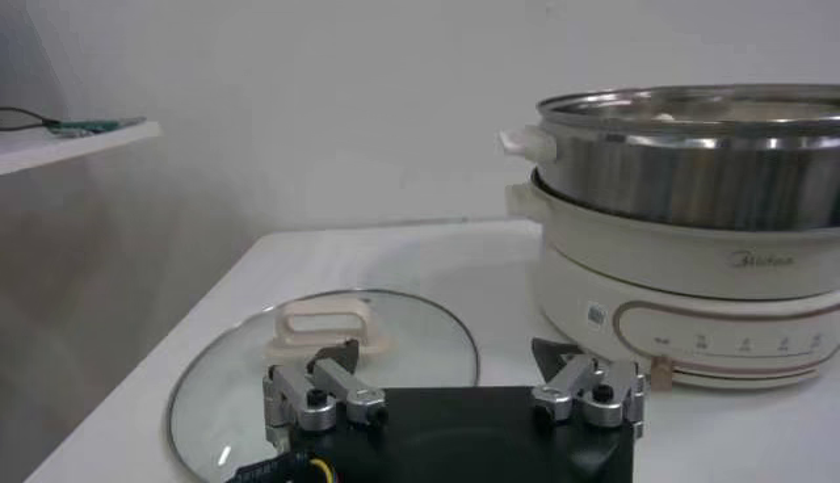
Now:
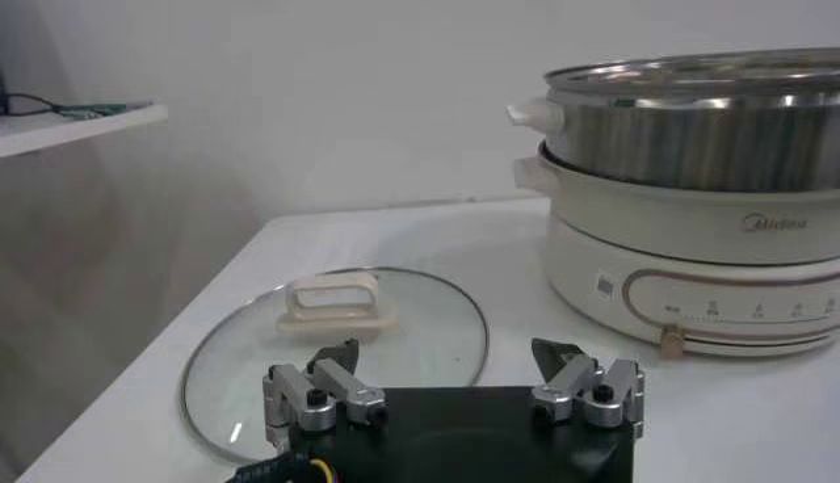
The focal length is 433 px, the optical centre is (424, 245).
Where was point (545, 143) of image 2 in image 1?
[537, 171]
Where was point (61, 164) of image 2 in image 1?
[50, 177]
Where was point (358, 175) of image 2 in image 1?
[352, 193]
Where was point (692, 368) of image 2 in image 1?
[681, 399]
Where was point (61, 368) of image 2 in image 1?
[42, 383]
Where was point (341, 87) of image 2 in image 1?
[336, 107]
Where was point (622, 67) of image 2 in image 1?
[613, 96]
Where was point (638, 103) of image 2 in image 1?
[628, 139]
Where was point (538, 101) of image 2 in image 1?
[530, 130]
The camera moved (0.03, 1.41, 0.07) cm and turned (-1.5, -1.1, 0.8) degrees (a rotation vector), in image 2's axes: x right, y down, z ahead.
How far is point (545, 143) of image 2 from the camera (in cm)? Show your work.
Match in image 1: (537, 171)
Lens distortion: small
With the camera's turn undone = (537, 171) rotated by (1.5, 1.1, -0.8) degrees = (545, 157)
Disparity in y = 157 − 143 = 14 px
Pixels from centre = 157 − 245 = -88 px
Depth = (focal length × move down − pixels from centre × move ahead) ÷ disparity = (433 × 1.41 − (-88) × 0.07) ÷ 14 = (610.53 − (-6.16)) ÷ 14 = 616.69 ÷ 14 = 44.0 cm
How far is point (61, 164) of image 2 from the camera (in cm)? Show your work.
Match in image 1: (50, 177)
Lens distortion: small
With the camera's turn undone = (50, 177) rotated by (1.5, 1.1, -0.8) degrees = (62, 172)
Disparity in y = 172 − 164 = 8 px, too small to triangulate
Estimated depth ≈ 74.4 cm
